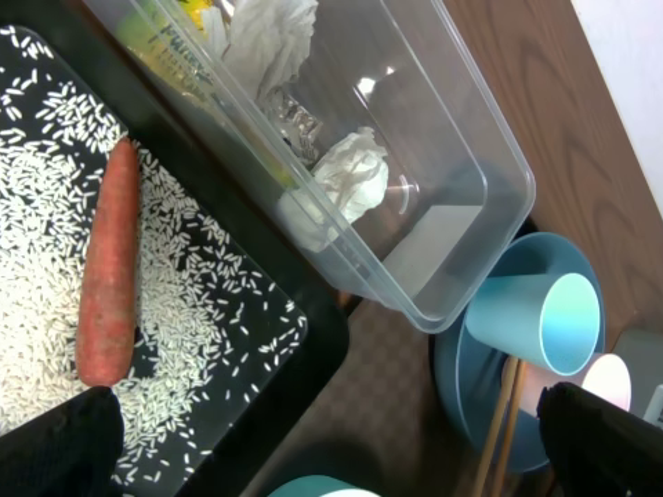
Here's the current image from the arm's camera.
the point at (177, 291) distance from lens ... 26.9 centimeters
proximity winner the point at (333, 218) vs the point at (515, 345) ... The point at (333, 218)
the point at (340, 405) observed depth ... 33.3 centimeters
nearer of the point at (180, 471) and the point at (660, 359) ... The point at (180, 471)
